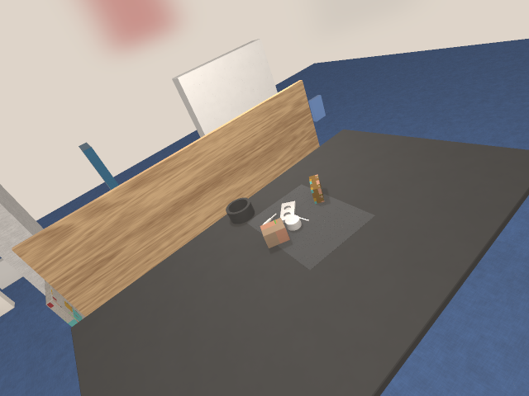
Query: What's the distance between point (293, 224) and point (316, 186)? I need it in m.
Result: 0.167
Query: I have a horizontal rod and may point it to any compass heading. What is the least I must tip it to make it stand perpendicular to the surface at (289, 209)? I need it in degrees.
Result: 83
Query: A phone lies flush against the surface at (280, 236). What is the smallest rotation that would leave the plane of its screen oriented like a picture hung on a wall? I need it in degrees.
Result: 0
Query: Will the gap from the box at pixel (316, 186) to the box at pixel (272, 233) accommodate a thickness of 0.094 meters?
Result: Yes.
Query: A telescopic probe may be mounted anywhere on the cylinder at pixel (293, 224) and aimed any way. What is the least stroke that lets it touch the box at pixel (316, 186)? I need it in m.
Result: 0.095
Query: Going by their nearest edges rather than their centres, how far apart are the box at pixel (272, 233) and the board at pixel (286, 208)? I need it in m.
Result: 0.037
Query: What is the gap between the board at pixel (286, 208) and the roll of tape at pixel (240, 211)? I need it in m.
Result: 0.108
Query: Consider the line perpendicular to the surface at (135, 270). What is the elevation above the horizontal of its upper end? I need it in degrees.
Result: 0
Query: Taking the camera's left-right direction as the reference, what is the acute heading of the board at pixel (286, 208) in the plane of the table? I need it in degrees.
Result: 83
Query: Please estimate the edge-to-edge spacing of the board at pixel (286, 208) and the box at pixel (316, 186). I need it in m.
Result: 0.067
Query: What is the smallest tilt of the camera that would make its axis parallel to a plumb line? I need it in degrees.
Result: 59
